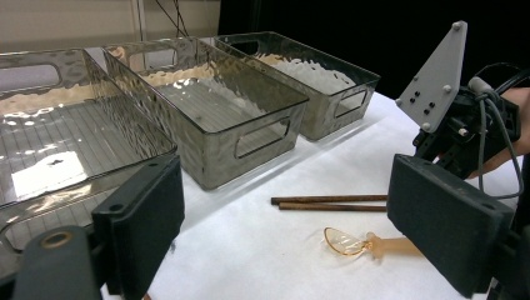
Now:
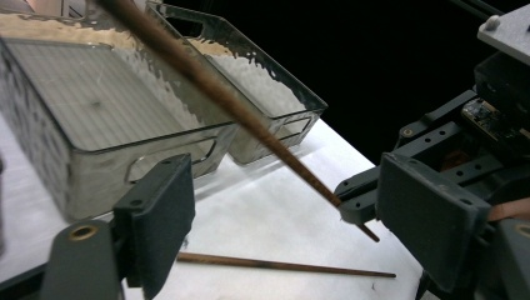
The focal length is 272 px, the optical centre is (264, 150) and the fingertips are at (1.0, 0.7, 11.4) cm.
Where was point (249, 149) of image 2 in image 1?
[317, 128]
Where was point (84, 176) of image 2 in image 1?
[212, 154]
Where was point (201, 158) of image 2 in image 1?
[282, 136]
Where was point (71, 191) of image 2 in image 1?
[205, 167]
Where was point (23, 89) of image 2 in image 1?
[165, 109]
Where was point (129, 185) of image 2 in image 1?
[236, 161]
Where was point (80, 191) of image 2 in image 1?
[210, 166]
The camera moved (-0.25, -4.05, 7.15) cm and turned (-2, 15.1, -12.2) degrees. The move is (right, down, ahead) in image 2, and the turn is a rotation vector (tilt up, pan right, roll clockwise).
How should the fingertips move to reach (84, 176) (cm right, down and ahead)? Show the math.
Same point in image 1: (212, 154)
Lens distortion: small
Without the rotation = (212, 154) rotated by (2, -15.1, 12.2) degrees = (134, 124)
Disparity in y = 124 − 176 = -52 px
Pixels from centre = 124 − 150 = -26 px
Depth = (focal length × move down − pixels from centre × move ahead) / disparity = (272 × (-4.05) − (-26) × 7.15) / (-52) = (-1101.6 − (-185.9)) / (-52) = -915.7 / (-52) = 17.6 cm
Right of the camera ≈ -11.8 cm
Down from the camera ≈ 1.7 cm
From the fingertips = (right, down, depth) − fingertips = (-11.8, 1.7, 17.6) − (1.0, 0.7, 11.4) = (-12.8, 1.0, 6.2) cm
Between the fingers? no
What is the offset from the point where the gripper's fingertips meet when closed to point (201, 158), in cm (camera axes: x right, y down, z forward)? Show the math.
Same point in image 1: (282, 136)
Lens distortion: small
Without the rotation = (282, 136) rotated by (2, -15.1, 12.2) degrees = (214, 123)
Disparity in y = 123 − 158 = -35 px
Pixels from centre = 123 − 150 = -27 px
Depth = (focal length × move down − pixels from centre × move ahead) / disparity = (272 × (-4.05) − (-27) × 7.15) / (-35) = (-1101.6 − (-193.05)) / (-35) = -908.55 / (-35) = 26.0 cm
Right of the camera = (x − centre x) × depth / focal length = (201 − 264) × 26.0 / 272 = -6.0 cm
Down from the camera = (y − centre y) × depth / focal length = (158 − 150) × 26.0 / 272 = 0.8 cm
From the fingertips = (right, down, depth) − fingertips = (-6.0, 0.8, 26.0) − (1.0, 0.7, 11.4) = (-7.0, 0.1, 14.6) cm
Between the fingers? no
